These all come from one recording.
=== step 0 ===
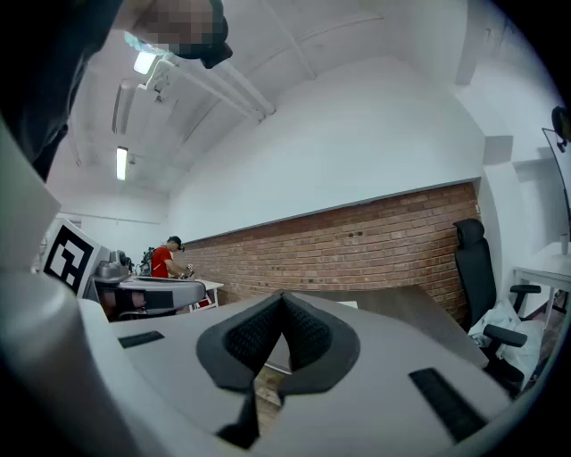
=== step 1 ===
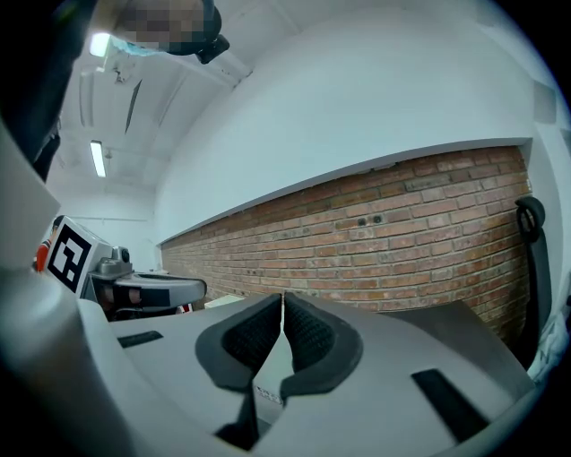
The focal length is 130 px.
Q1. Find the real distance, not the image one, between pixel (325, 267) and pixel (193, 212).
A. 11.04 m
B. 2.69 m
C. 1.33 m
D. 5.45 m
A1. C

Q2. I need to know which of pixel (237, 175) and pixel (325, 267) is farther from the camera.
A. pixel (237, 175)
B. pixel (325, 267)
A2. A

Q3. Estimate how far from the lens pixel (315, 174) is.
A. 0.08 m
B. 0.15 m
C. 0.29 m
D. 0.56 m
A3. D

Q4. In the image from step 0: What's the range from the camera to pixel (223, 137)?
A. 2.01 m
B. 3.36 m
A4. A

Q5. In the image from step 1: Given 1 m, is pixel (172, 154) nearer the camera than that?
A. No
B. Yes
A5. A

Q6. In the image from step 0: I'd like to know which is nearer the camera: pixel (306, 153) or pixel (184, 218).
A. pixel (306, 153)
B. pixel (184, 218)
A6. A

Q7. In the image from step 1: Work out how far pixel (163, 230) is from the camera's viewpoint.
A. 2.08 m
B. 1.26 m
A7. A

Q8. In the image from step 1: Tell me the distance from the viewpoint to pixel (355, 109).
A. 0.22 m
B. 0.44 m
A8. B

